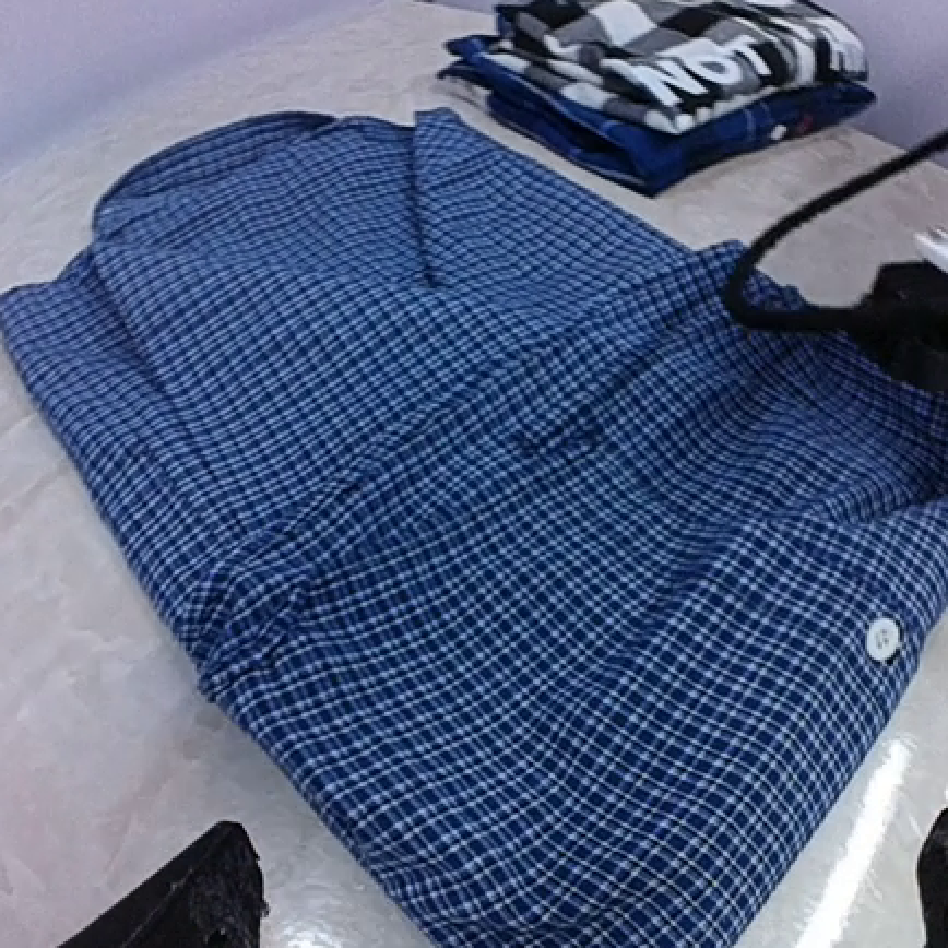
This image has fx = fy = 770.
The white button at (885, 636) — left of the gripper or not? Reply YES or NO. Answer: NO
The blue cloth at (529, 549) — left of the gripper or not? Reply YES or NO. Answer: YES
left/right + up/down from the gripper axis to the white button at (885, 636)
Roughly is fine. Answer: 91 millimetres right; 48 millimetres down
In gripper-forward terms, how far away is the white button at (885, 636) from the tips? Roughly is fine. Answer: 111 millimetres
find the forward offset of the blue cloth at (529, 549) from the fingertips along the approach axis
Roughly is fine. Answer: 163 millimetres
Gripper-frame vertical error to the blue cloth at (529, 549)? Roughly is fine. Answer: 47 millimetres down
